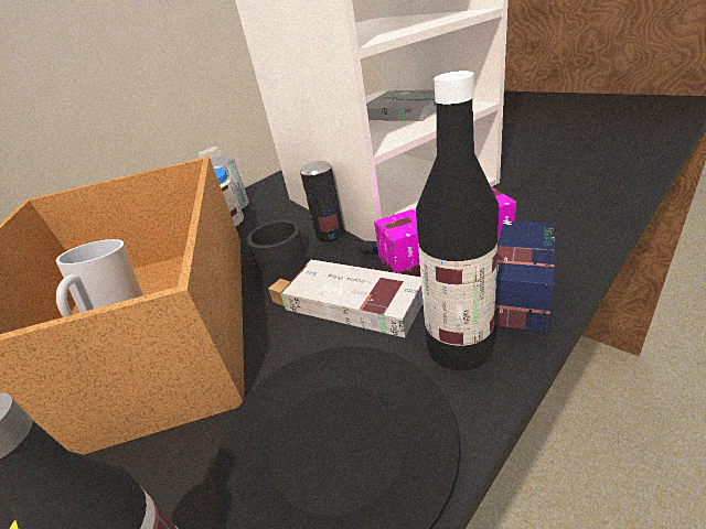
<question>Need depth of the box at (355,297) from the camera.
Options: 543 millimetres | 1148 millimetres</question>
<answer>543 millimetres</answer>
<question>In terms of distance from the camera, by what margin does the spot at pixel (392,11) exceed the spot at pixel (442,346)?
Options: 380 millimetres | 809 millimetres</question>
<answer>380 millimetres</answer>
<question>distance from the spot at pixel (12,325) to the spot at pixel (408,169)?
Options: 750 millimetres | 157 millimetres | 72 millimetres | 343 millimetres</question>
<answer>750 millimetres</answer>
<question>what is distance of the spot at pixel (111,281) to the camera
Options: 487 millimetres | 1020 millimetres</question>
<answer>487 millimetres</answer>
<question>What distance is the bottle at (458,236) from the camera at?
Options: 360 millimetres | 1012 millimetres | 604 millimetres | 1697 millimetres</question>
<answer>360 millimetres</answer>
<question>Which is further into the scene, the spot at pixel (687,186) or the spot at pixel (99,476)?
Options: the spot at pixel (687,186) | the spot at pixel (99,476)</question>
<answer>the spot at pixel (687,186)</answer>
<question>is the spot at pixel (408,169) further away than 550 millimetres from cam
Options: No | Yes</question>
<answer>Yes</answer>
<question>What's the depth of the spot at pixel (12,325) in this frame?
Options: 552 millimetres | 270 millimetres</question>
<answer>552 millimetres</answer>
